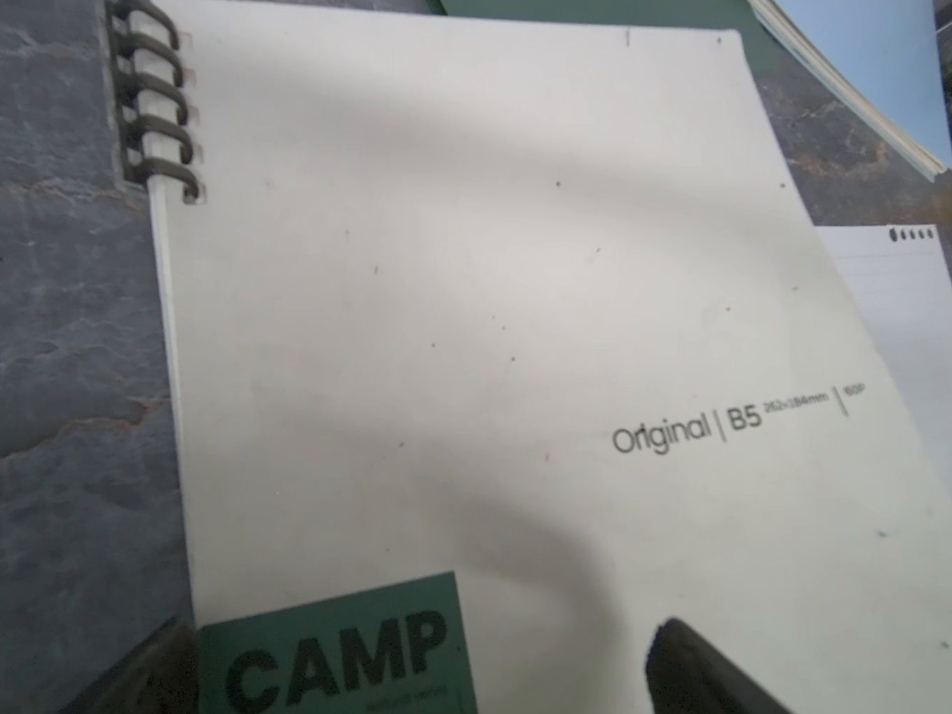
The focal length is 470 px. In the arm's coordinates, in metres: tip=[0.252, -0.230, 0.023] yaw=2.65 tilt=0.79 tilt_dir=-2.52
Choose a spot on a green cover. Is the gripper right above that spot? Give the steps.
Green cover: at (335, 682)
Going straight down, the gripper lands at: (395, 611)
Offset right in the picture ≈ -0.014 m
Offset up in the picture ≈ -0.012 m
Picture right, in the arm's axes = (cos(yaw), sin(yaw)) = (cos(2.65), sin(2.65)) = (-0.882, 0.472)
Picture up, in the arm's axes = (-sin(yaw), cos(yaw)) = (-0.472, -0.882)
Move = offset right × picture right + offset up × picture up = -0.014 × (-0.882, 0.472) + (-0.012) × (-0.472, -0.882) = (0.018, 0.004) m
New position = tip + move = (0.252, -0.230) + (0.018, 0.004) = (0.270, -0.226) m
Length of the move = √(0.018² + 0.004²) = 0.018 m
Lined up (within 0.02 m)? 0.018 < 0.02, so yes
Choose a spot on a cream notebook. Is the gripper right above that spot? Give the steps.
Cream notebook: at (526, 367)
Going straight down, the gripper lands at: (395, 611)
Offset right in the picture ≈ 0.034 m
Offset up in the picture ≈ 0.057 m
Picture right, in the arm's axes = (cos(yaw), sin(yaw)) = (cos(2.65), sin(2.65)) = (-0.882, 0.472)
Picture up, in the arm's axes = (-sin(yaw), cos(yaw)) = (-0.472, -0.882)
Move = offset right × picture right + offset up × picture up = 0.034 × (-0.882, 0.472) + 0.057 × (-0.472, -0.882) = (-0.057, -0.034) m
New position = tip + move = (0.252, -0.230) + (-0.057, -0.034) = (0.195, -0.264) m
Length of the move = √((-0.057)² + (-0.034)²) = 0.066 m
Lined up (within 0.02 m)? 0.066 ≥ 0.02, so no
